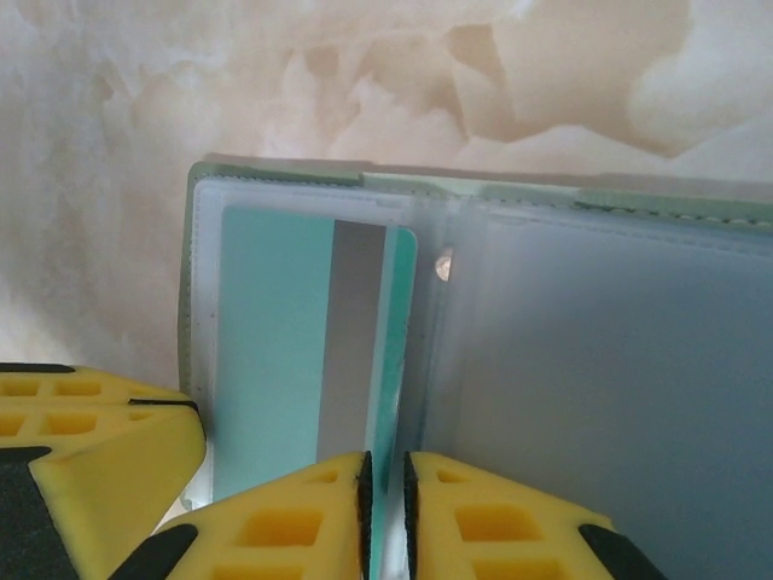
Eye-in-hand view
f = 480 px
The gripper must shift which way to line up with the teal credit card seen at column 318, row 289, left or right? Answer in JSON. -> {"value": "left"}
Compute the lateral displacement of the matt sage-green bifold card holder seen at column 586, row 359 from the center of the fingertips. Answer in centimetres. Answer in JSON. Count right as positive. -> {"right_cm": 3.1}
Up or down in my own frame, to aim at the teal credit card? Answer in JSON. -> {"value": "up"}
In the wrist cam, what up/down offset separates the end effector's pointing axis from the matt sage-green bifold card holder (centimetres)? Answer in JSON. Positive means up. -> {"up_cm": 3.1}
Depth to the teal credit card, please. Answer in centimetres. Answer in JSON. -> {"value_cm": 10.1}
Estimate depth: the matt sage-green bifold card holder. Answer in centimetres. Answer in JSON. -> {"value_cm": 7.5}
